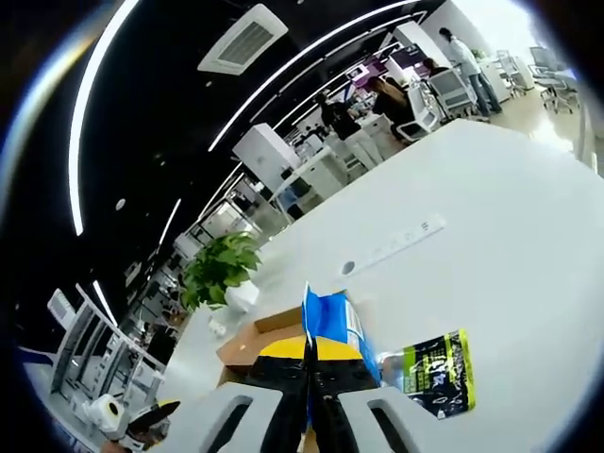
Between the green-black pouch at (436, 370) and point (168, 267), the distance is 6941 mm.
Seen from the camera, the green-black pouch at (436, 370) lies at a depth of 181 mm.
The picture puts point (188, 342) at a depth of 1068 mm.
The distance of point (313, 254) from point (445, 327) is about 510 mm.
